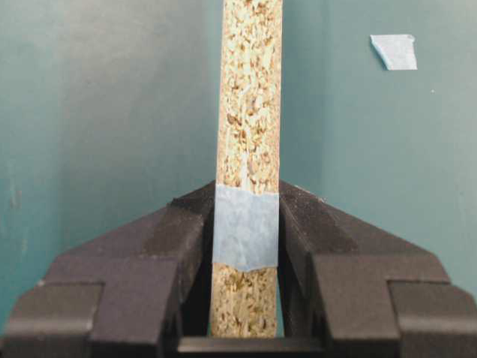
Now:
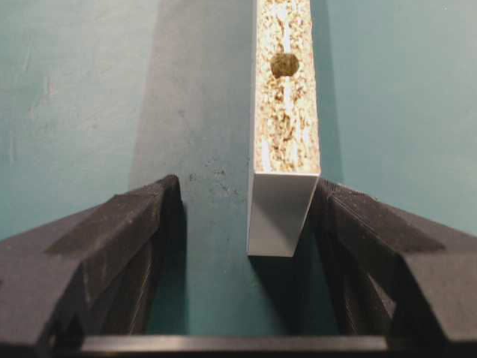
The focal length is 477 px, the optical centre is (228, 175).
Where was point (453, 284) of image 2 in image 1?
on the gripper
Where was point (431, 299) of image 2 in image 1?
on the gripper
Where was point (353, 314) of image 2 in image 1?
on the gripper
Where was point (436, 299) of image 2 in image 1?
on the gripper
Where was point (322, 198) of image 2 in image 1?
on the gripper
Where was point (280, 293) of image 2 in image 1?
out of view
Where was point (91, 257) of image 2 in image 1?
on the gripper
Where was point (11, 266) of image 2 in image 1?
on the gripper
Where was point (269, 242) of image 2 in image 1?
out of view
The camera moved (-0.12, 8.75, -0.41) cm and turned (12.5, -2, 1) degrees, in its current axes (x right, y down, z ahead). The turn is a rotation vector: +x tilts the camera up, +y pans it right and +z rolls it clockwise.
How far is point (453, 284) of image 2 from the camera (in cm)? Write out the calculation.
In image 1: it moves with the camera, so can't triangulate
Depth: about 7.5 cm
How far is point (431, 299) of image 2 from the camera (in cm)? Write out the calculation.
In image 1: it moves with the camera, so can't triangulate
Depth: about 7.3 cm
